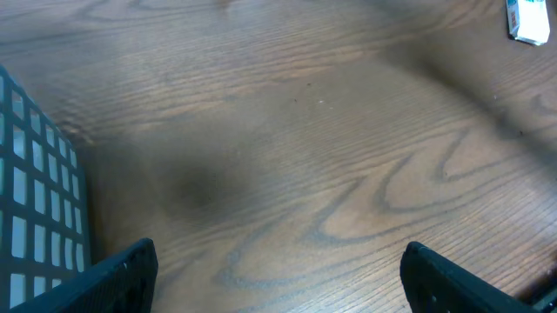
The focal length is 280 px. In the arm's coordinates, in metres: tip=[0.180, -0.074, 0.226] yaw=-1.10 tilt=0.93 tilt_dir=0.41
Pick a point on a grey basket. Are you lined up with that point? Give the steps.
Grey basket: at (45, 252)
Spot straight below the gripper: (260, 286)
Offset right in the image ≈ -0.157 m
Offset up in the image ≈ 0.015 m
Image right, in the arm's axes = (cos(yaw), sin(yaw)) = (cos(-1.10), sin(-1.10)) = (0.454, -0.891)
Image up, in the arm's axes = (-sin(yaw), cos(yaw)) = (0.891, 0.454)
Move = offset right · image right + offset up · image up = -0.157 · (0.454, -0.891) + 0.015 · (0.891, 0.454) = (-0.058, 0.147) m
Goal = tip + move = (0.180, -0.074) + (-0.058, 0.147) = (0.122, 0.073) m
Length of the move = √((-0.058)² + 0.147²) = 0.158 m
Lined up (within 0.02 m)? 0.158 ≥ 0.02, so no
